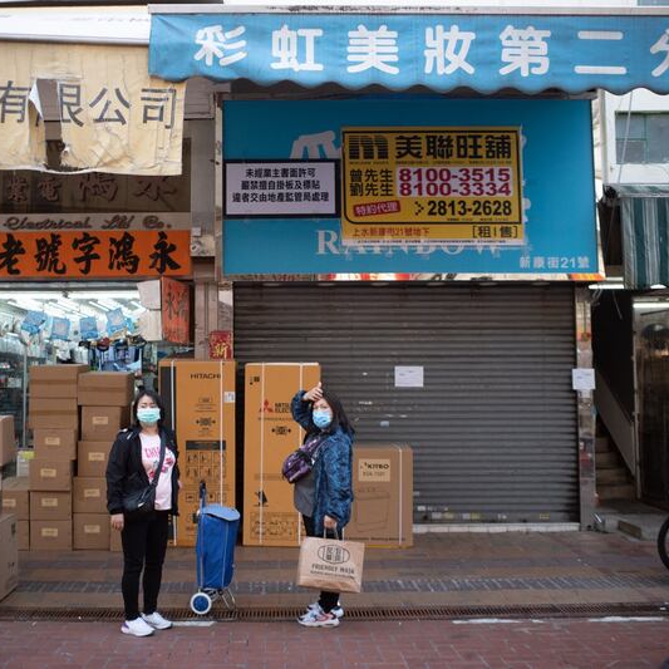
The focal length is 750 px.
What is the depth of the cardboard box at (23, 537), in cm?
817.2
